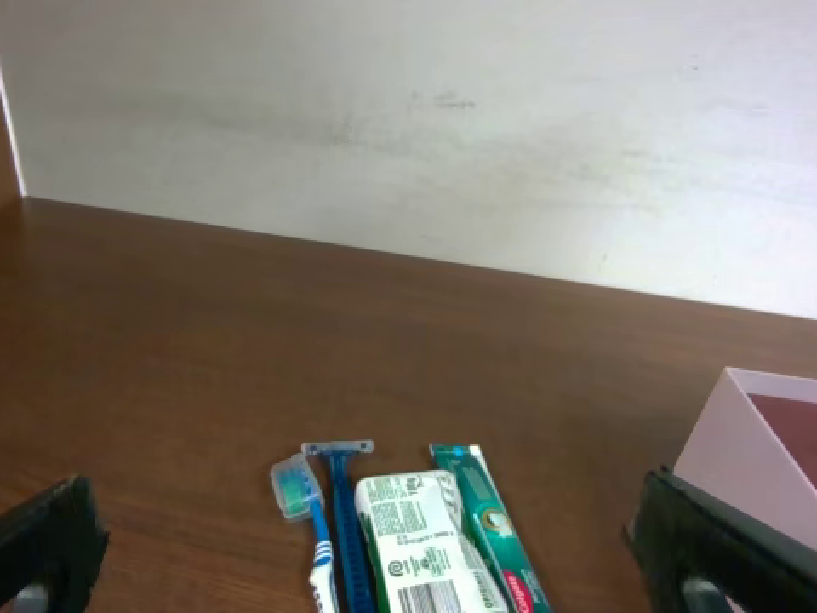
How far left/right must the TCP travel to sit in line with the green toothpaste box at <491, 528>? 6.5 centimeters right.
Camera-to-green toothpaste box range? Around 29.3 centimeters.
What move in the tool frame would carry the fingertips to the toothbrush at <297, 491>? 4.1 centimeters left; 15.8 centimeters down; 16.4 centimeters forward.
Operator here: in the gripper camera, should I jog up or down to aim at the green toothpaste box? Down.
